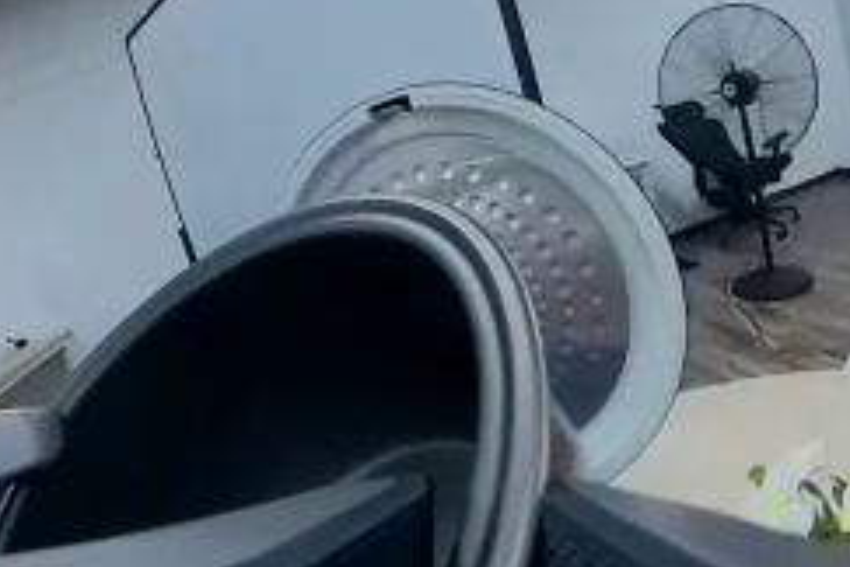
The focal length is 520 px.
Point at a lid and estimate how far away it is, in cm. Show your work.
Pixel: (515, 166)
Edge pixels: (364, 105), (676, 387)
Size in the image = sqrt((676 - 364)^2 + (387 - 105)^2) = 421 px
Physical size ≈ 22.9 cm
Distance = focal length * physical size / size in the image = 520 * 22.9 / 421 = 28.3 cm
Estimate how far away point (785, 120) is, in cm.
235.0
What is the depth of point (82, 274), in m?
2.631
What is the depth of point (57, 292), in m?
2.594
